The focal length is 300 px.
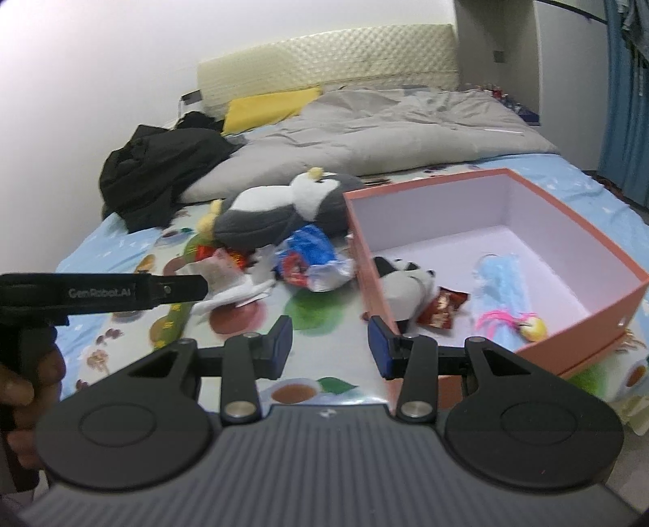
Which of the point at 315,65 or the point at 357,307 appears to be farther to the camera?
the point at 315,65

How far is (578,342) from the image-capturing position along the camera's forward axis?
0.195 m

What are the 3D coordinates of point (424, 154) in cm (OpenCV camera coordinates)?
(25.5, -25.6, 75.4)

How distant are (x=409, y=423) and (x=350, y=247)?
0.461 m

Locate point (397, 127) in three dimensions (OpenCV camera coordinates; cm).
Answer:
(19.9, -36.2, 82.4)

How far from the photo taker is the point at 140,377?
0.064 meters

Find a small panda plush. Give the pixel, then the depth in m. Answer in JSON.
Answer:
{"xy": [405, 279], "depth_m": 0.345}

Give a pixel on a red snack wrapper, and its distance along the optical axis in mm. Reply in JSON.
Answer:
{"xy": [444, 307], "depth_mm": 349}

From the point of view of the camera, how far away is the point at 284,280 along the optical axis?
499mm

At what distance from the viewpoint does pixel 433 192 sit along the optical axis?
47.4 cm

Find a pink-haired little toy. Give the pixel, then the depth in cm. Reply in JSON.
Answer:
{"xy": [511, 320], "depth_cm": 32.7}

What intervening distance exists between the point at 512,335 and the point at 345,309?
0.231 m

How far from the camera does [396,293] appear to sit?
330mm

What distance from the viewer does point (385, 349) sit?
0.098m

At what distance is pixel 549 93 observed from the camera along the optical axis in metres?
1.341

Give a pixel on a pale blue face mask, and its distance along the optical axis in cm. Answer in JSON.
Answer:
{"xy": [503, 288], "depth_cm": 36.9}

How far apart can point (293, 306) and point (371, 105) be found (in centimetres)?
102.4

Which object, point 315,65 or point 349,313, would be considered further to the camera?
point 315,65

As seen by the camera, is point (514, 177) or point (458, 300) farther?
point (514, 177)

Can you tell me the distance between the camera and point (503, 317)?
1.095ft

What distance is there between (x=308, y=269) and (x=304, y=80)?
1.799 m
